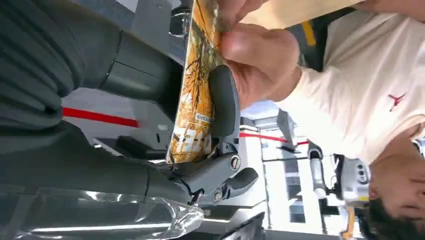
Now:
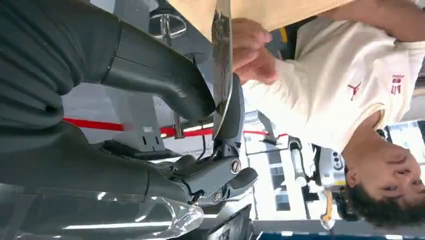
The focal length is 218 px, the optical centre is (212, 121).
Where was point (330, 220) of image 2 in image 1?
[351, 238]
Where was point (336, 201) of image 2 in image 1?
[359, 218]
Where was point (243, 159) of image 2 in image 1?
[258, 165]
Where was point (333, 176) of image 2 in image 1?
[356, 191]
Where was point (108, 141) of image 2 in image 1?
[123, 137]
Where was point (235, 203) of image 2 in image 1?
[248, 210]
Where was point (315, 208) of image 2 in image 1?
[333, 223]
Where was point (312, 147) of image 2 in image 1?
[334, 158]
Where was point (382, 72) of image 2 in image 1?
out of view
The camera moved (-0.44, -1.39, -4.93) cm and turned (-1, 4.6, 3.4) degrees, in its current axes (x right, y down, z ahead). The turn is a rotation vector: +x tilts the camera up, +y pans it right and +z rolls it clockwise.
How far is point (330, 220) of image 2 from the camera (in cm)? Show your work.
Same point in image 1: (351, 238)
Lens distortion: small
Without the rotation = (351, 238) rotated by (1, -4.6, -3.4) degrees = (333, 220)
Parallax in x = 333 - 330 = 3 px, too small to triangulate
Depth: about 161.6 cm
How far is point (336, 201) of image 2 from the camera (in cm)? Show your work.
Same point in image 1: (359, 218)
Lens distortion: small
Without the rotation = (359, 218) rotated by (1, -4.6, -3.4) degrees = (339, 201)
Parallax in x = 339 - 336 = 3 px, too small to triangulate
Depth: about 166.6 cm
